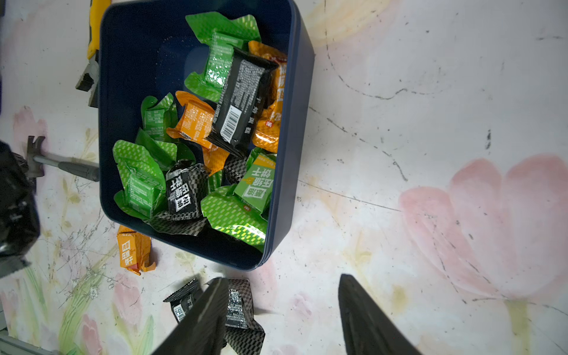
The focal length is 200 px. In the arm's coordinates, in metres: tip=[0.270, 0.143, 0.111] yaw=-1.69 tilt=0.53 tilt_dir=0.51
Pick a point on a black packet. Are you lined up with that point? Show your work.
Black packet: at (247, 84)
Where the gripper would land: (316, 227)
Gap right in the image ≈ -0.048 m
Gap up in the image ≈ 0.113 m
Image right, in the arm's axes = (cos(yaw), sin(yaw)) = (cos(-1.69), sin(-1.69)) = (-0.119, -0.993)
Image up, in the arm's axes = (-sin(yaw), cos(yaw)) = (0.993, -0.119)
Move = gap right · image right + gap up · image up = -0.048 · (-0.119, -0.993) + 0.113 · (0.993, -0.119) = (0.118, 0.034) m
Target = tip + move = (0.270, 0.143) + (0.118, 0.034) = (0.388, 0.177) m
Distance to move = √(0.118² + 0.034²) = 0.123 m
Lined up (within 0.02 m)? 0.123 ≥ 0.02, so no
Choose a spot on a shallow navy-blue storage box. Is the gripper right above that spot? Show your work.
Shallow navy-blue storage box: at (152, 51)
Where the gripper would land: (316, 227)
Gap right in the image ≈ -0.182 m
Gap up in the image ≈ 0.174 m
Image right, in the arm's axes = (cos(yaw), sin(yaw)) = (cos(-1.69), sin(-1.69)) = (-0.119, -0.993)
Image up, in the arm's axes = (-sin(yaw), cos(yaw)) = (0.993, -0.119)
Move = gap right · image right + gap up · image up = -0.182 · (-0.119, -0.993) + 0.174 · (0.993, -0.119) = (0.194, 0.160) m
Target = tip + move = (0.270, 0.143) + (0.194, 0.160) = (0.464, 0.303) m
Distance to move = √(0.194² + 0.160²) = 0.251 m
Lined up (within 0.02 m)? 0.251 ≥ 0.02, so no
